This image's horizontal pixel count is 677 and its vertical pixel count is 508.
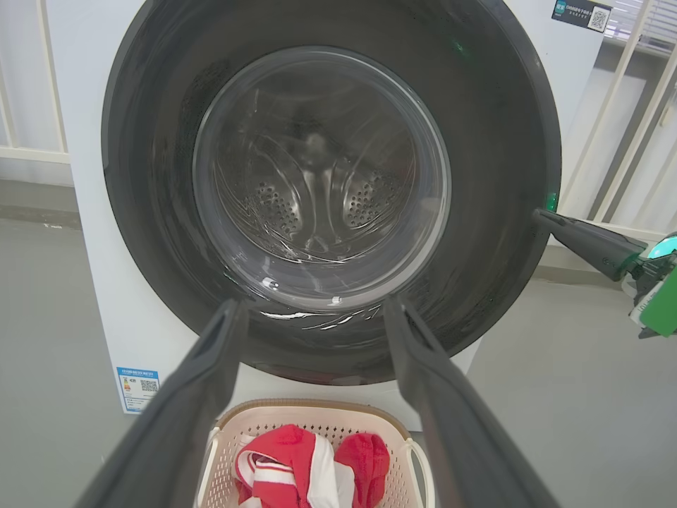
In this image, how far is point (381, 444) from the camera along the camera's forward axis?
0.518 m

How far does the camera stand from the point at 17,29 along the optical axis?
40.86 inches

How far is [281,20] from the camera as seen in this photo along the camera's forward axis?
0.326m

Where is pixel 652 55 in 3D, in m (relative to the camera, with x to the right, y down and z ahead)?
(1.057, -0.670, 1.144)

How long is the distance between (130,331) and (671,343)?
1.686m

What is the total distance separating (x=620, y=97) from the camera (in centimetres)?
120.0

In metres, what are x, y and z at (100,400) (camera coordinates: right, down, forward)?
(-0.413, 0.254, 0.558)

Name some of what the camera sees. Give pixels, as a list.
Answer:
- door (496,176)

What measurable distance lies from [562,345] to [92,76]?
126.3 centimetres

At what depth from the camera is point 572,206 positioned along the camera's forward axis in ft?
4.468

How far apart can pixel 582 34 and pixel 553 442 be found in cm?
75.3

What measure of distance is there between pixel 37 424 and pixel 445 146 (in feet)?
2.376

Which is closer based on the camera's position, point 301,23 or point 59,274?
point 301,23

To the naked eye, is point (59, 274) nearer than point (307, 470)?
No

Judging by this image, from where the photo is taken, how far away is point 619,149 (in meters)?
1.270

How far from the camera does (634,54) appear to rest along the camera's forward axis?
3.755 feet

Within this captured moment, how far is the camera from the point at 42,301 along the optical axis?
0.721 meters

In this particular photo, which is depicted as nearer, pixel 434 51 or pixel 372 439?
pixel 434 51
